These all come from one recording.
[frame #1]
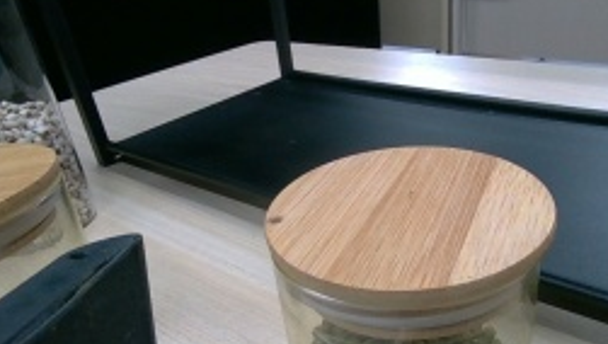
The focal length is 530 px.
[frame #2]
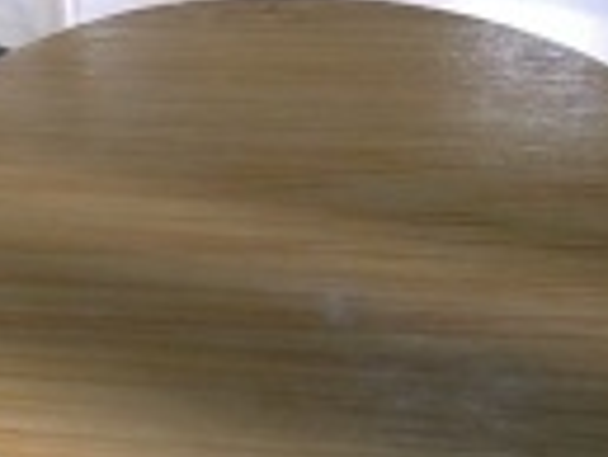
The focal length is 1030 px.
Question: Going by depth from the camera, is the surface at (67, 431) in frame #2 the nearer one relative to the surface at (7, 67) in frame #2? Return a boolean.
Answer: True

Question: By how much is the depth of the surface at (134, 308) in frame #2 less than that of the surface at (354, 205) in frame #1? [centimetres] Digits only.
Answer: 5.2

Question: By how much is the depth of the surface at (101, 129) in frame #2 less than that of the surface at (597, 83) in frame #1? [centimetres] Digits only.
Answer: 37.7

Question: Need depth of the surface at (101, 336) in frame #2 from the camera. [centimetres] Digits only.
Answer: 7.0

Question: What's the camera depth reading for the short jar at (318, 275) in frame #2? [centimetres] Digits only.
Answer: 7.6

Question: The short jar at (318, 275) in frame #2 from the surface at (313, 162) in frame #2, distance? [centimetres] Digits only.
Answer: 1.4

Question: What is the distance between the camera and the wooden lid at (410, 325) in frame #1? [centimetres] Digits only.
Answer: 9.8

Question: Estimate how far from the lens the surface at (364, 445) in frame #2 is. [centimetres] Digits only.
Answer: 6.5

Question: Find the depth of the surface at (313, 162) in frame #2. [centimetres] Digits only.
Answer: 8.7

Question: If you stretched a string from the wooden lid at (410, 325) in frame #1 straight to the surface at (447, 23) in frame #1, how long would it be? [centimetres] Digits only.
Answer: 218.4

